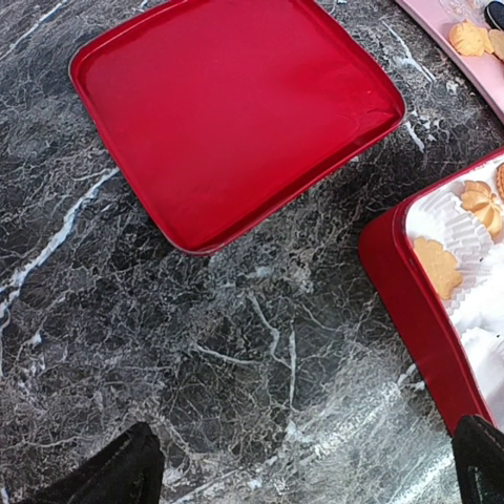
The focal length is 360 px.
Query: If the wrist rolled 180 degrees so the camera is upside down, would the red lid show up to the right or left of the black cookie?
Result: Right.
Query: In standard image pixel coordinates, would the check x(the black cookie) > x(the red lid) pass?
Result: Yes.
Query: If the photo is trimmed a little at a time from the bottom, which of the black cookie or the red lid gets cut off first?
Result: The red lid.
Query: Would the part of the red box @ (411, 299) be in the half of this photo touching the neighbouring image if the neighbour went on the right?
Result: Yes.
